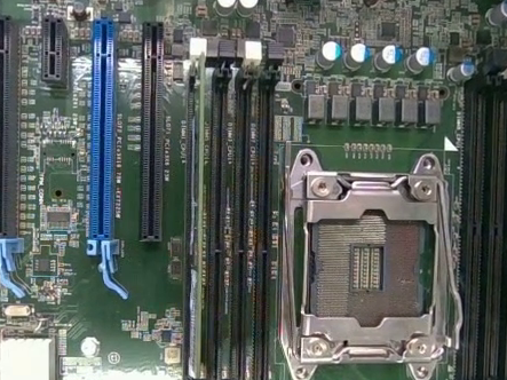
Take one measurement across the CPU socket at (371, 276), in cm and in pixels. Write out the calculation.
Physical size ≈ 8.4 cm
Endpoints: (371, 173), (371, 363)
Apparent size = 363 - 173 = 190 px
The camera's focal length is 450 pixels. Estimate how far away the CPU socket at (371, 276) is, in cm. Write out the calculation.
Distance from the camera = focal length * physical size / apparent size = 450 * 8.4 / 190 = 19.9 cm
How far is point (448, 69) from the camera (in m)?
0.202
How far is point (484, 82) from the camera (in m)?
0.192
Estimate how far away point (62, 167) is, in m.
0.194
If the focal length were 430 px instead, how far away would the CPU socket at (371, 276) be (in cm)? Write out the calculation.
Distance from the camera = focal length * physical size / apparent size = 430 * 8.4 / 190 = 19.0 cm
